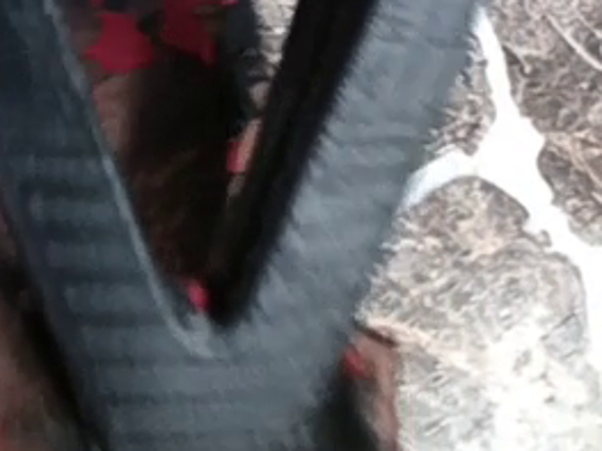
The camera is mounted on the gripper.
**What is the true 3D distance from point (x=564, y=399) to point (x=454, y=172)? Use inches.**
Roughly 1.7 in in a straight line.

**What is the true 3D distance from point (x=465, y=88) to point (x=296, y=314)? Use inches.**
Roughly 3.7 in in a straight line.

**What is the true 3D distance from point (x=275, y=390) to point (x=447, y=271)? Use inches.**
Roughly 2.6 in in a straight line.

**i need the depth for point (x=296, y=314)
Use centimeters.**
Looks like 6.8 cm.

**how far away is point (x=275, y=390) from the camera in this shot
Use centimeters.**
That's 6.9 cm.

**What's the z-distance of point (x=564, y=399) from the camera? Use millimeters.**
119 mm or so.

